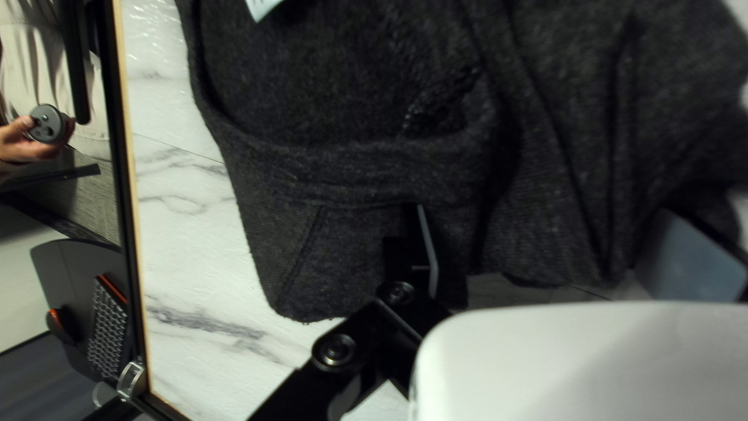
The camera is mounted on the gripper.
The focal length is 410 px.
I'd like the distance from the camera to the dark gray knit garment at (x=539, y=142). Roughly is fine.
The dark gray knit garment at (x=539, y=142) sits 13 cm from the camera.

